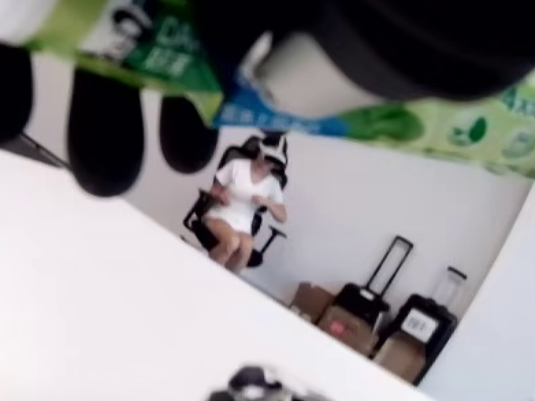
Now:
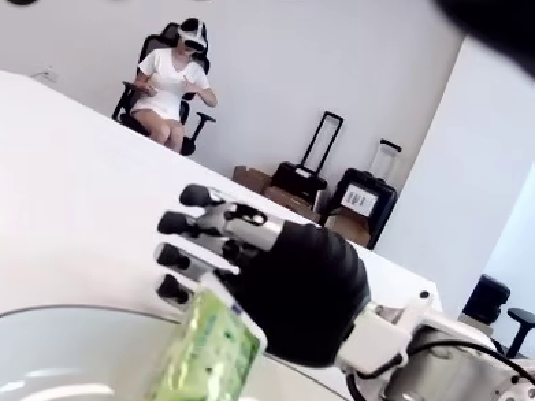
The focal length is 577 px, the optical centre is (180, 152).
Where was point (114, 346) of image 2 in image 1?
out of view
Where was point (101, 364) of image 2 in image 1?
out of view
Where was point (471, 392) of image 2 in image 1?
out of view
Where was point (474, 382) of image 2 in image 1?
out of view
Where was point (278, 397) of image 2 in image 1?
out of view
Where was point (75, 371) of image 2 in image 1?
out of view
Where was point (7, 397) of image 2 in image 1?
out of view
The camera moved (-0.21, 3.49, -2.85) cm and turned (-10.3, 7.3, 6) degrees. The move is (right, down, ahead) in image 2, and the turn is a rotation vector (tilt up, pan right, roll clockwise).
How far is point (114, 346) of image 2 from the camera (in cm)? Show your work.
Same point in image 1: out of view, so can't triangulate
Depth by eye ≈ 19.3 cm
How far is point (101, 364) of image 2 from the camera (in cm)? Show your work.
Same point in image 1: out of view, so can't triangulate
Depth by eye ≈ 18.6 cm
